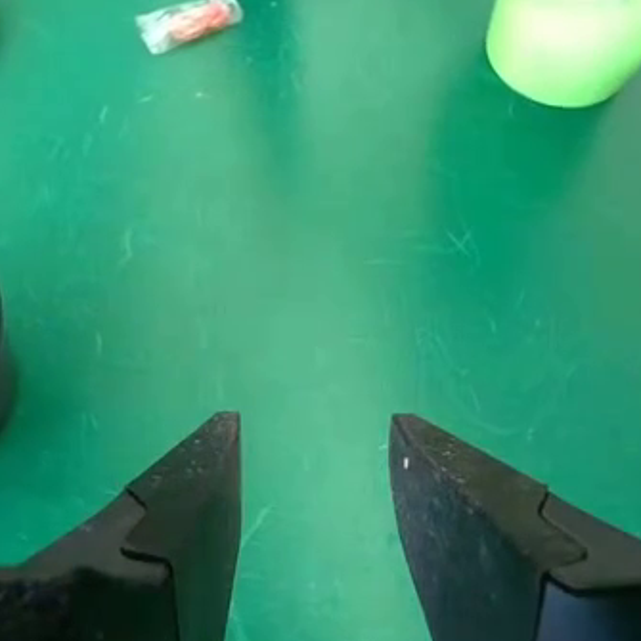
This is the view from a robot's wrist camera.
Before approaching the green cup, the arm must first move 0.192 meters right and 0.102 meters up.
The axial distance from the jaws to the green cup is 0.343 meters.
